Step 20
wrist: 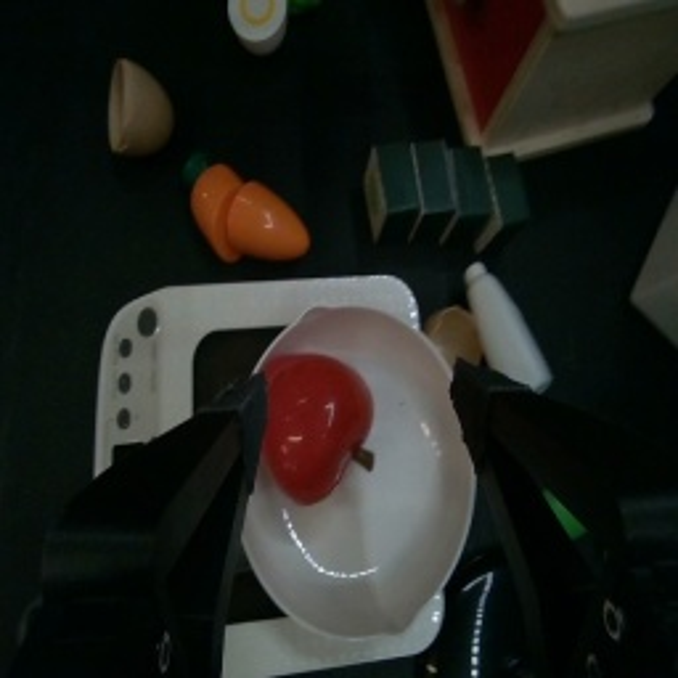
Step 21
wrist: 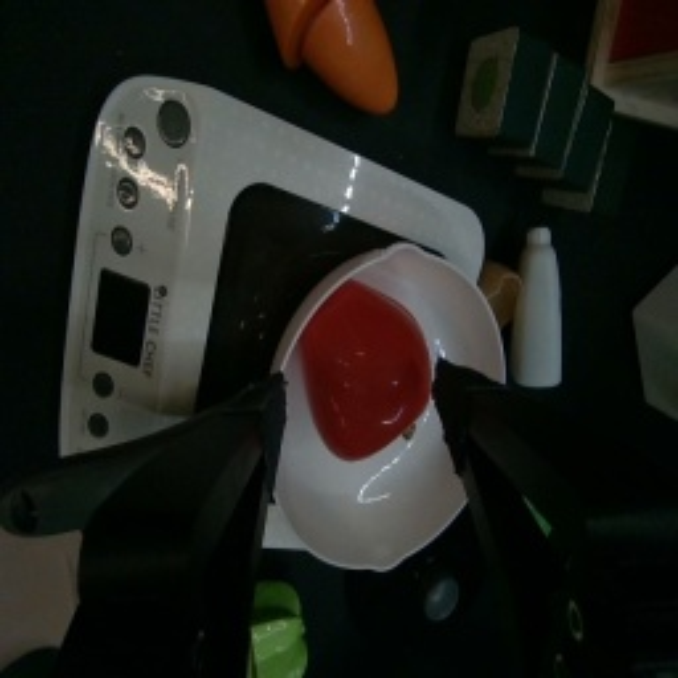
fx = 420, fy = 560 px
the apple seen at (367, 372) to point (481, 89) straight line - 122 millimetres
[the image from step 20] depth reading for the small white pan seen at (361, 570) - 207 millimetres
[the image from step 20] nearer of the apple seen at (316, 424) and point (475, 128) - the apple seen at (316, 424)
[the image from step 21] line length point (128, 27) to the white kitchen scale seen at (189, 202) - 54 millimetres
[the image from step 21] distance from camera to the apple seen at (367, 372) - 170 millimetres
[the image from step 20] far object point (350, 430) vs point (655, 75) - point (655, 75)
